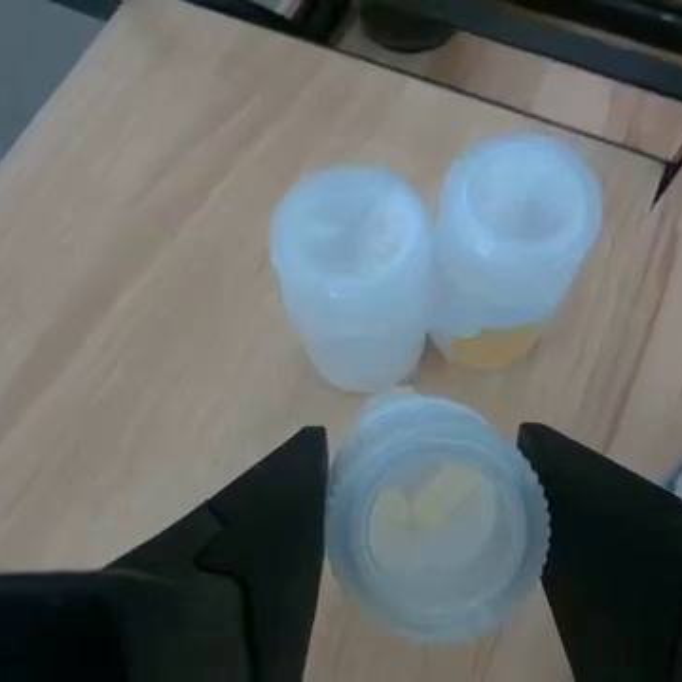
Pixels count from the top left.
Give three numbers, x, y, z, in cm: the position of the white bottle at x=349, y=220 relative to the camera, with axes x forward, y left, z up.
[11.5, 0.3, 2.4]
